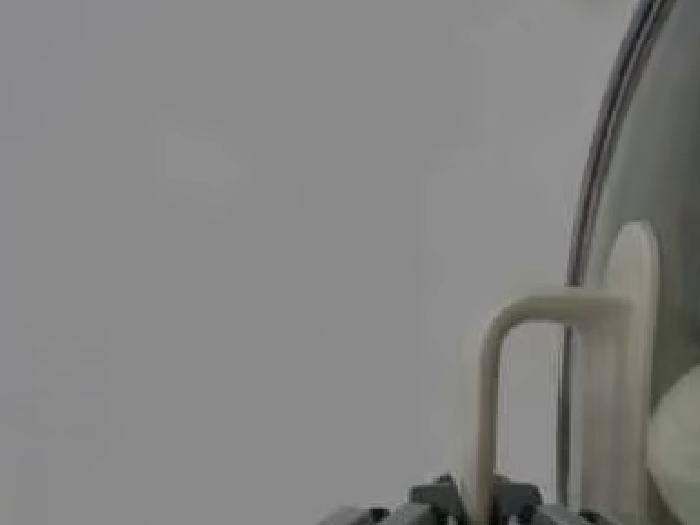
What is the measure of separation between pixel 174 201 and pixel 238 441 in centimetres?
17.5

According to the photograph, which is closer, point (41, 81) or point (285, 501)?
point (285, 501)

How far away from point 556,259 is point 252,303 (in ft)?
0.72

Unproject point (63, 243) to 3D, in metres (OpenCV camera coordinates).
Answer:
(-0.200, -0.012, 0.547)

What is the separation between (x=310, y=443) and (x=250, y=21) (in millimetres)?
304

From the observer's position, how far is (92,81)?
1.833ft

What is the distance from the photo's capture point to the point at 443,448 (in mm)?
507

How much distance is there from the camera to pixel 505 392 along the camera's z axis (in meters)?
0.51

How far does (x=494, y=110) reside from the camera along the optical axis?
0.53m

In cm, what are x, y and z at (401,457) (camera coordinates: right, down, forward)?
(3.7, 13.7, 50.6)

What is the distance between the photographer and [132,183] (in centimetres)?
54.8

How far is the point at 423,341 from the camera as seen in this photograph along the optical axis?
0.52m

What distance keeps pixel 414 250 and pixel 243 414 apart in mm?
166

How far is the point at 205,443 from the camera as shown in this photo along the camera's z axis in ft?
1.69

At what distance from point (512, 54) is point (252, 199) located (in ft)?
0.71

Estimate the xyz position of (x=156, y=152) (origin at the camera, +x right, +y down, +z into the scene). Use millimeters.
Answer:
(-135, -77, 549)

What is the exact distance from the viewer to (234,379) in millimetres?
521

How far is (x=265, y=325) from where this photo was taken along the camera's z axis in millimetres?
524

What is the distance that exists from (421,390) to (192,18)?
12.29 inches

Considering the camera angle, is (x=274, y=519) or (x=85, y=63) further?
(x=85, y=63)
